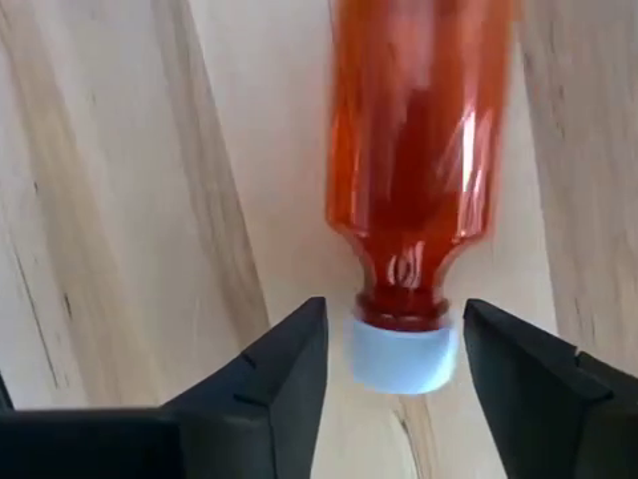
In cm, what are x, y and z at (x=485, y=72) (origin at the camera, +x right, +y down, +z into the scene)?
(3.8, -3.8, 9.4)

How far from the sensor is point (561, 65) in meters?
0.111

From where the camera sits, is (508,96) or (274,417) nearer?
(274,417)

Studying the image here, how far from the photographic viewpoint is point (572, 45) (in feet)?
0.359

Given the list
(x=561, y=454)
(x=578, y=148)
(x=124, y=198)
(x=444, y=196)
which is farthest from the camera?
(x=124, y=198)

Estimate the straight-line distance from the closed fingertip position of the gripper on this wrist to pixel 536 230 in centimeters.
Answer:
5.0

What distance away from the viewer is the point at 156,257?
0.449 feet

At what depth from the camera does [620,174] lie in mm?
114

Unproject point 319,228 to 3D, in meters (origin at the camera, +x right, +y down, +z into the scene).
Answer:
(0.001, -0.003, 0.129)

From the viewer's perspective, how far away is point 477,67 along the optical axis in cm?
9.1

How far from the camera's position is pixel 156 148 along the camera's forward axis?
0.427 feet

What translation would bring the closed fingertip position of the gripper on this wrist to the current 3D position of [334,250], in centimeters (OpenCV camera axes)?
(-1.6, -1.6, 2.2)

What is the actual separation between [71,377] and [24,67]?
0.097m

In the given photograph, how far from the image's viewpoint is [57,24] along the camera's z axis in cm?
12.6

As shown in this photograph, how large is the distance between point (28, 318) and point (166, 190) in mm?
65

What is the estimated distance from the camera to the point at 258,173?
12.8cm

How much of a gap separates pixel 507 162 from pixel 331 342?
0.248 feet

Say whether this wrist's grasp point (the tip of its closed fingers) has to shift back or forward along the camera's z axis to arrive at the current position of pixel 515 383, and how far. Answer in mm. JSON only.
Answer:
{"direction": "back", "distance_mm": 34}

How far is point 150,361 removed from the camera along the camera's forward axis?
0.145m

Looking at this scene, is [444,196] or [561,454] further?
[444,196]

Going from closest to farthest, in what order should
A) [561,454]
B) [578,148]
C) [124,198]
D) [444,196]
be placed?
[561,454]
[444,196]
[578,148]
[124,198]

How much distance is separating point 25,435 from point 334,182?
0.077m

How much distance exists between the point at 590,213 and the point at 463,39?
66 mm

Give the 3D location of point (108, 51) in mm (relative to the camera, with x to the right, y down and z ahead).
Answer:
(-59, -53, 126)

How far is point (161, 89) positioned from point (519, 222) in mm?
110

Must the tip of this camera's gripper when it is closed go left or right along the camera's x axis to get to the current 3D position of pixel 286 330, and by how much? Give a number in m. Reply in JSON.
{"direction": "left", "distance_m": 0.027}
